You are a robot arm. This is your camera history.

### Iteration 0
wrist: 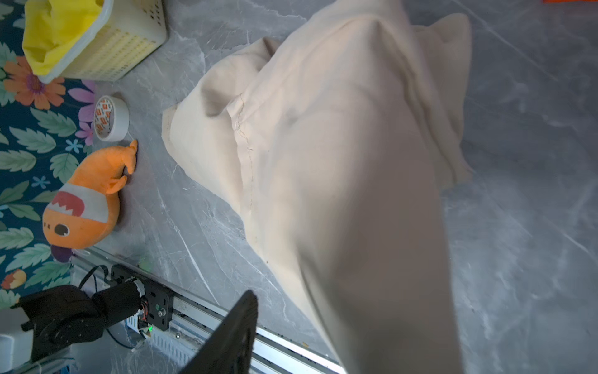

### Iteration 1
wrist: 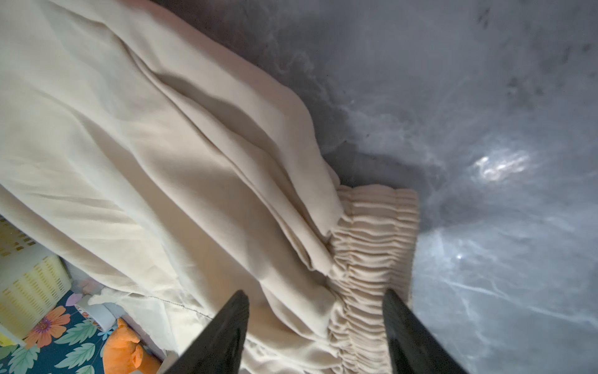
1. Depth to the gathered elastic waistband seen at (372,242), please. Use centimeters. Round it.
9 centimetres.
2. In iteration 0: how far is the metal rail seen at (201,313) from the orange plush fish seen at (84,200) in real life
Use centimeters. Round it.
30 centimetres.
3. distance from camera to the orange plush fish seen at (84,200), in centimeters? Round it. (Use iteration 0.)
40 centimetres.
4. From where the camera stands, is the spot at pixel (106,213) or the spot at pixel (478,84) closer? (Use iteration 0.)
The spot at pixel (478,84).
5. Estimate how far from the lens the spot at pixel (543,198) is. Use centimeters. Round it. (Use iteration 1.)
8 centimetres.
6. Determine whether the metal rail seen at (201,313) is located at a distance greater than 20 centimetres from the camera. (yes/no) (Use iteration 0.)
Yes.
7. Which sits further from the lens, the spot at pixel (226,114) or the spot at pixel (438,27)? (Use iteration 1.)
The spot at pixel (226,114).
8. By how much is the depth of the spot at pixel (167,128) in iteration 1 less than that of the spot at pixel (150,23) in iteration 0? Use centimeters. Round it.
26 centimetres.
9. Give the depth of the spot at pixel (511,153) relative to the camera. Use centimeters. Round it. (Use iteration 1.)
7 centimetres.
